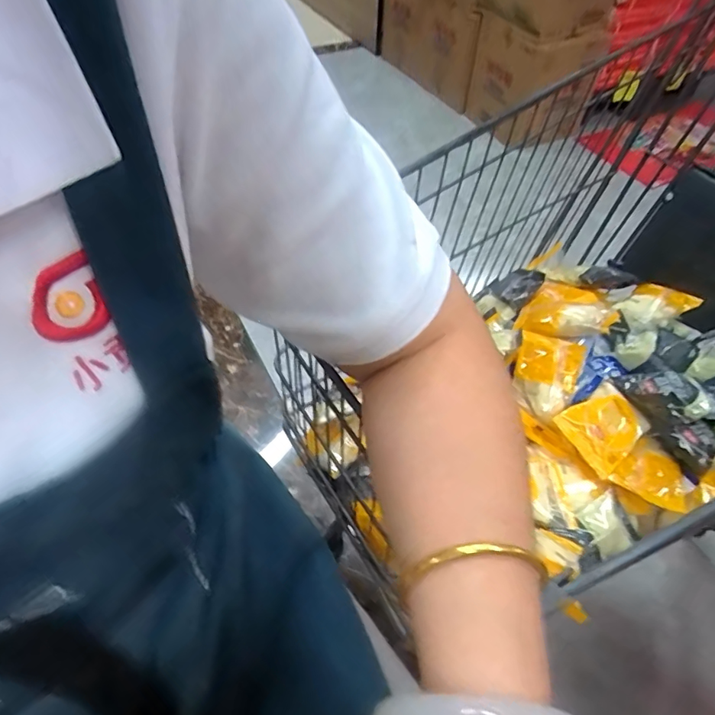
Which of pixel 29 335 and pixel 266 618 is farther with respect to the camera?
pixel 266 618

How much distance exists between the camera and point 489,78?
155.4cm

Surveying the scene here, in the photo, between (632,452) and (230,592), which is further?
(632,452)

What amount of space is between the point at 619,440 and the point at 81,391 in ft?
1.684

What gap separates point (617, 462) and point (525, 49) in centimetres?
124.4

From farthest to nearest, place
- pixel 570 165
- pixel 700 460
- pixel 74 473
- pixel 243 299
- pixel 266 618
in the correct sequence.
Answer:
pixel 570 165, pixel 700 460, pixel 266 618, pixel 243 299, pixel 74 473

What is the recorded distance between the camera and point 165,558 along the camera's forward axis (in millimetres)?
352

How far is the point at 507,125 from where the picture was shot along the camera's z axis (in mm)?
1721

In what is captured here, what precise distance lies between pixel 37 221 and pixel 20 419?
71 millimetres

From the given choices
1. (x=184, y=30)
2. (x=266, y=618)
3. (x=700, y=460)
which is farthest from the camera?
(x=700, y=460)

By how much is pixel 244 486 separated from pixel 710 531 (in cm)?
96.0

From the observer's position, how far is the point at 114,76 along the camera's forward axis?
150 mm

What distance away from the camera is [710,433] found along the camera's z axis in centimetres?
53.7

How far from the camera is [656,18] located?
1.355 meters

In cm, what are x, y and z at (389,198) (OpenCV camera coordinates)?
(1.4, -7.0, 22.2)

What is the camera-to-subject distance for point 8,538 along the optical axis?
0.194 m

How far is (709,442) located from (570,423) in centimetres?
15.1

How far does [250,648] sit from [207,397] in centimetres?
22.6

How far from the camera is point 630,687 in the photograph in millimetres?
887

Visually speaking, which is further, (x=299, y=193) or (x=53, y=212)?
(x=299, y=193)

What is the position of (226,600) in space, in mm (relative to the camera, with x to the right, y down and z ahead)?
(-99, 184, 378)

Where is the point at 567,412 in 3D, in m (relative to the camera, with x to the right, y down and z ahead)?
(0.228, 0.059, 0.543)

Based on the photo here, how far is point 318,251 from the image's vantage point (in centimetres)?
21.3
